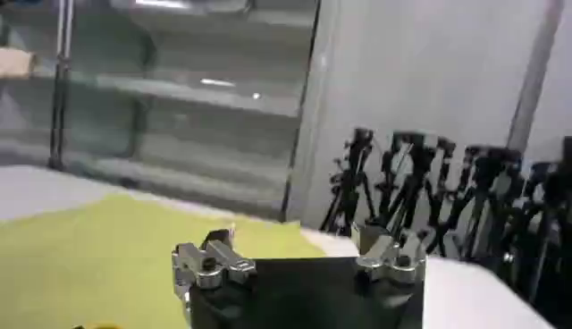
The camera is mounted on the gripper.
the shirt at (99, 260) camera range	34 centimetres.
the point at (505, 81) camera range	106 centimetres.
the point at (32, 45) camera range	124 centimetres.
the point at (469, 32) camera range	106 centimetres.
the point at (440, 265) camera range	49 centimetres.
